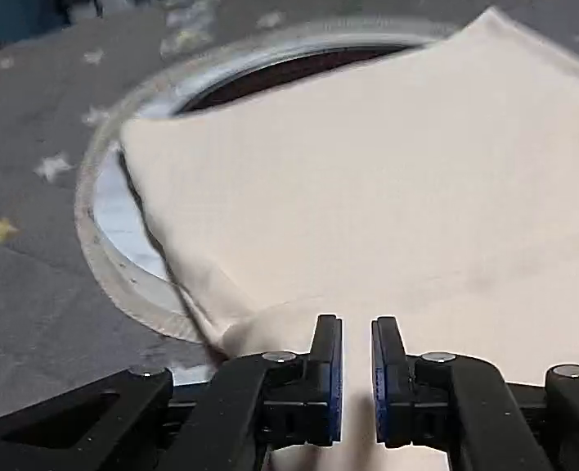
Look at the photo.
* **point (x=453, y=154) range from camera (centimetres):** 31
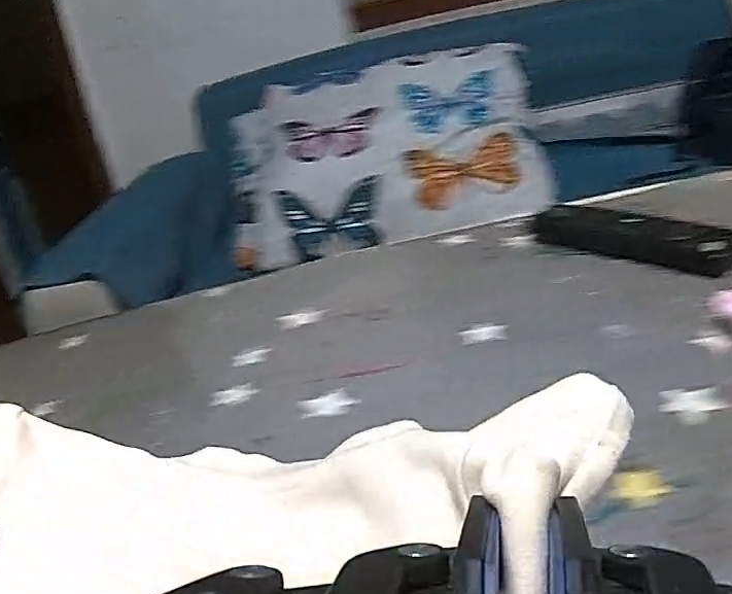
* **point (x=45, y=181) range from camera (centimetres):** 248
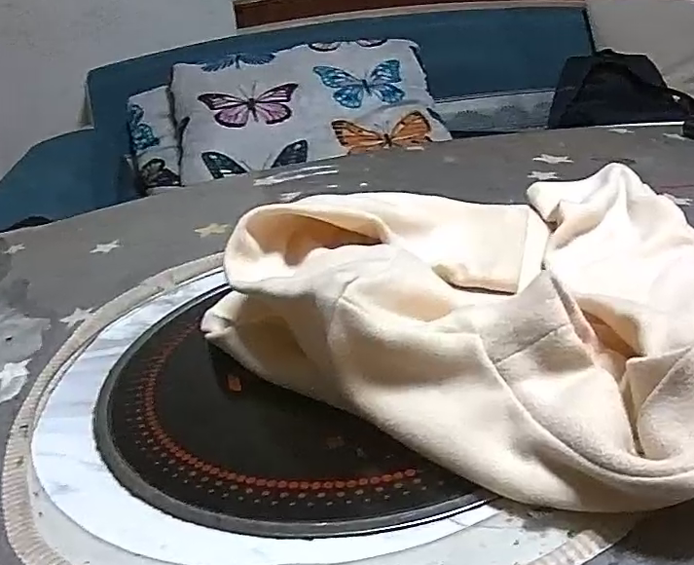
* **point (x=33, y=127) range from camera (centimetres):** 190
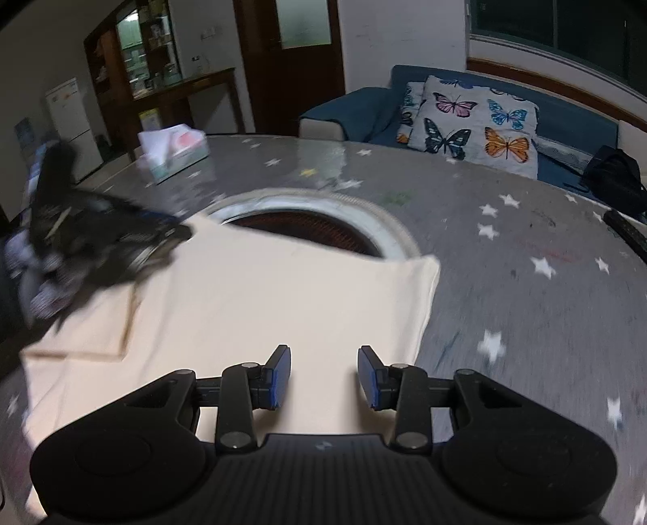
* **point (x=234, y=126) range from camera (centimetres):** 233
